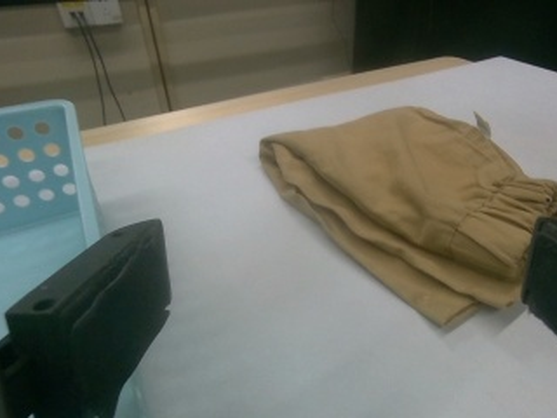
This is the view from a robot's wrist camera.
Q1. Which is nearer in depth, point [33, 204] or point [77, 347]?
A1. Point [77, 347]

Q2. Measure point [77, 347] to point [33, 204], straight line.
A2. Approximately 10.3 in

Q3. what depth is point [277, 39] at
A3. Approximately 63.3 in

